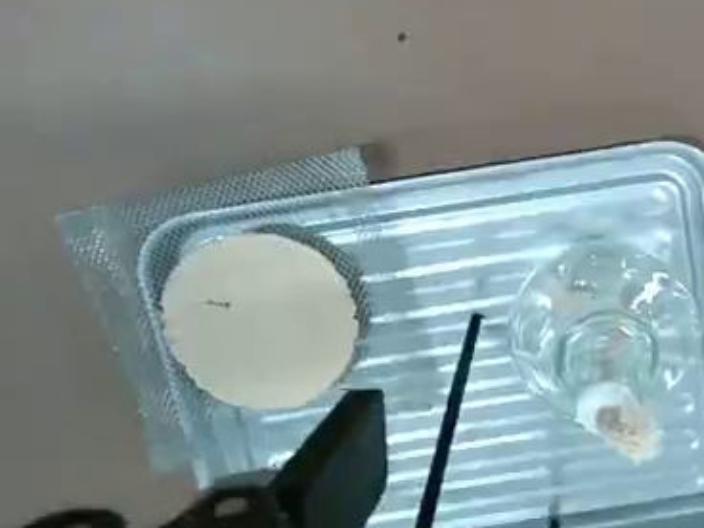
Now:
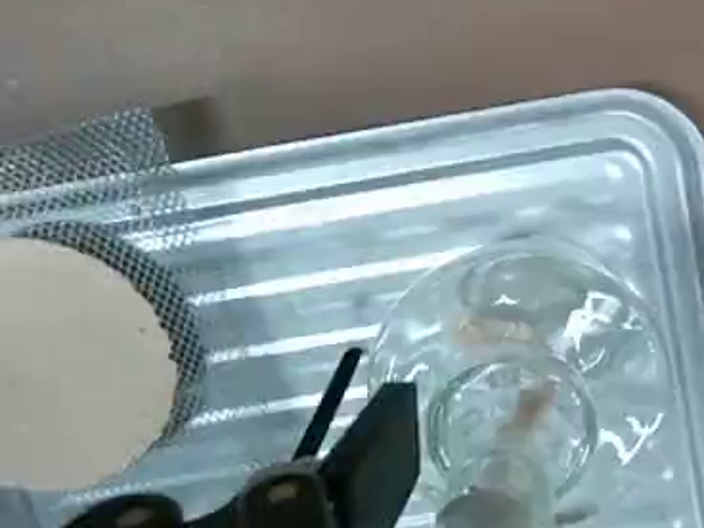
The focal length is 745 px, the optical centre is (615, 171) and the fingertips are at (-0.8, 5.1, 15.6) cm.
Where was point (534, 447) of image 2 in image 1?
[625, 361]
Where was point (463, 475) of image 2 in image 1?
[580, 382]
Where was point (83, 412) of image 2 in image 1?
[294, 354]
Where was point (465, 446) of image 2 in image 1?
[580, 365]
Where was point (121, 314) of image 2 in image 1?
[326, 286]
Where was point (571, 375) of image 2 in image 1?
[643, 324]
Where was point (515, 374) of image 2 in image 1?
[608, 323]
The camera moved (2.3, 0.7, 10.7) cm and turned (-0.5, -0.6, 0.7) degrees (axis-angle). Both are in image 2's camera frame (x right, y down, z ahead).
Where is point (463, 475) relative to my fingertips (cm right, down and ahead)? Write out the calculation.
In image 1: (580, 382)
Lens distortion: small
With the camera's turn undone = (580, 382) rotated by (0.5, 0.6, -0.7) degrees = (590, 375)
Disparity in x = 590 - 463 = 127 px
Pixels from centre = 590 - 615 = -25 px
Depth = (focal length · move right - pixels from centre · move ahead) / disparity = (745 · 2.3 - (-25) · 10.7) / 127 = (1713.5 - (-267.5)) / 127 = 1981 / 127 = 15.6 cm
Right of the camera = (x - centre x) · depth / focal length = (463 - 615) · 15.6 / 745 = -3.2 cm
Down from the camera = (y - centre y) · depth / focal length = (475 - 171) · 15.6 / 745 = 6.4 cm
From the fingertips = (right, down, depth) - fingertips = (-3.2, 6.4, 15.6) - (-0.8, 5.1, 15.6) = (-2.4, 1.3, 0.0) cm
Would the fingertips close on that exact spot? maybe
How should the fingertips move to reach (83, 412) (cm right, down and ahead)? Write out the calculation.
In image 1: (294, 354)
Lens distortion: small
With the camera's turn undone = (294, 354) rotated by (0.5, 0.6, -0.7) degrees = (306, 350)
Disparity in x = 306 - 83 = 223 px
Pixels from centre = 306 - 615 = -309 px
Depth = (focal length · move right - pixels from centre · move ahead) / disparity = (745 · 2.3 - (-309) · 10.7) / 223 = (1713.5 - (-3306.3)) / 223 = 5019.8 / 223 = 22.5 cm
Right of the camera ≈ -16.3 cm
Down from the camera ≈ 7.4 cm
From the fingertips = (right, down, depth) - fingertips = (-16.3, 7.4, 22.5) - (-0.8, 5.1, 15.6) = (-15.5, 2.3, 6.9) cm
Would the fingertips close on that exact spot? no
